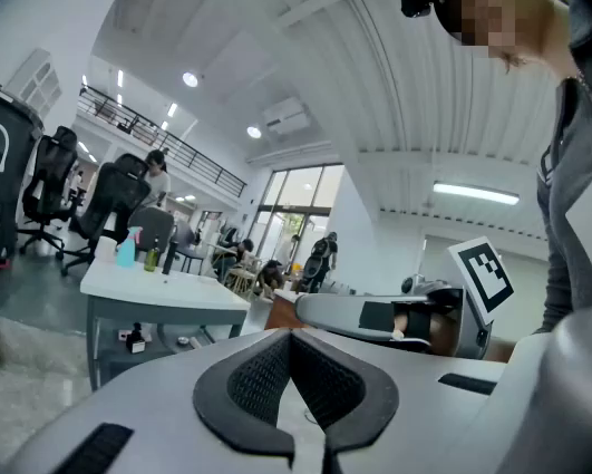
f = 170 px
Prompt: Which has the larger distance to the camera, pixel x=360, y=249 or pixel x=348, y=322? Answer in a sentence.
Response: Pixel x=360, y=249 is further away.

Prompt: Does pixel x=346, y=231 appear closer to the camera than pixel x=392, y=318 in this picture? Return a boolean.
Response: False

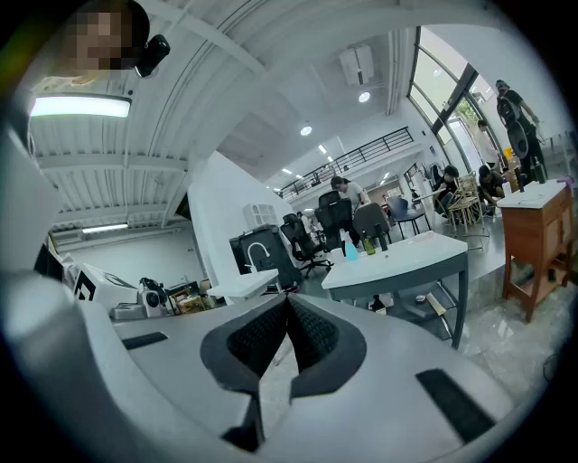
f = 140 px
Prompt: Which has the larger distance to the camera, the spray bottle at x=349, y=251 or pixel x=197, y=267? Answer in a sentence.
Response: Pixel x=197, y=267 is further away.

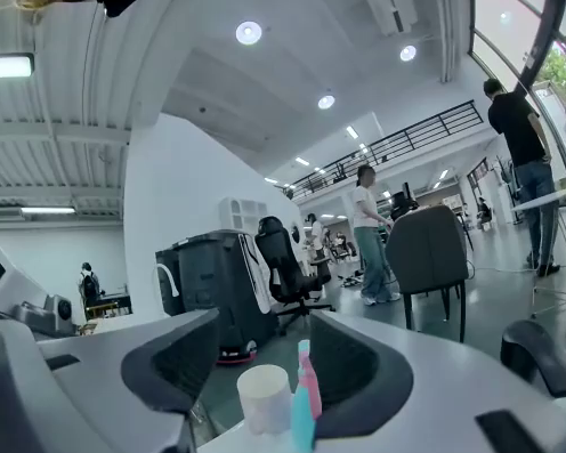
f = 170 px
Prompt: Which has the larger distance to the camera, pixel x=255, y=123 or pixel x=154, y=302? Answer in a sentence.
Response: Pixel x=255, y=123 is further away.

